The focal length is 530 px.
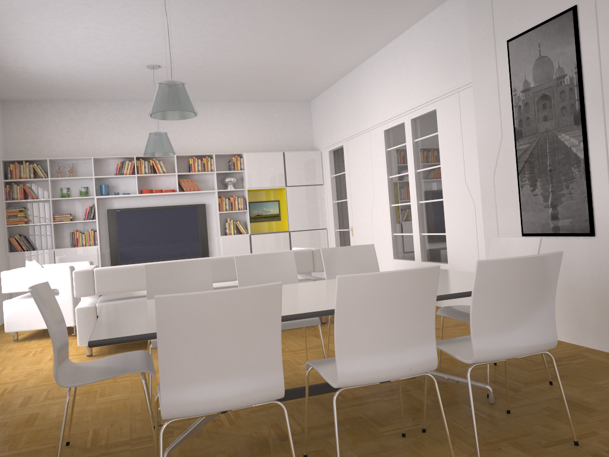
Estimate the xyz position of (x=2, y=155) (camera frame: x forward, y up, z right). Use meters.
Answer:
(8.40, 0.99, -4.81)

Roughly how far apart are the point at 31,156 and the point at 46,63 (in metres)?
2.32

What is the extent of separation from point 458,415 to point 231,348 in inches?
64.0

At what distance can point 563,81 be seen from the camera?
4.19m

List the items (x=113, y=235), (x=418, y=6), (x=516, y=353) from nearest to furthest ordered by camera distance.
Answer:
1. (x=516, y=353)
2. (x=418, y=6)
3. (x=113, y=235)

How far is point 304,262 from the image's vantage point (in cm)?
576

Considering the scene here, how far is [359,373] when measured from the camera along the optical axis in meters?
2.17

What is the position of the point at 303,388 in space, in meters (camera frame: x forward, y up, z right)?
(3.08, -1.00, -0.01)

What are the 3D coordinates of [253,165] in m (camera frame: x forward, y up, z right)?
(9.53, 0.94, -0.93)

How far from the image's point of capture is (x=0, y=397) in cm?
397

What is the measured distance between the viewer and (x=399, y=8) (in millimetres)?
6015

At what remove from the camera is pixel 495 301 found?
2.38m

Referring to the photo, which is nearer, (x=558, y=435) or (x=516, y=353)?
(x=516, y=353)

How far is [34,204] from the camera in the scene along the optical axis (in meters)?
8.65

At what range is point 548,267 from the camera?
2421mm

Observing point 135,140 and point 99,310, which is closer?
point 99,310

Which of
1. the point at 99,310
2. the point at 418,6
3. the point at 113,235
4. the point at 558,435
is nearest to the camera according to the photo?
the point at 558,435

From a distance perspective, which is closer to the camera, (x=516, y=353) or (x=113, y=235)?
(x=516, y=353)

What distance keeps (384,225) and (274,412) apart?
15.7 ft

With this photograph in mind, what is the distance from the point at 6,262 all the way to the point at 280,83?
17.0 ft

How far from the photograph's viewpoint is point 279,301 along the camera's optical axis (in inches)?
80.3

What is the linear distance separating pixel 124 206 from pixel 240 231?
6.72 feet

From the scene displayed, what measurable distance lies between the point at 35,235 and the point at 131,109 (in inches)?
105
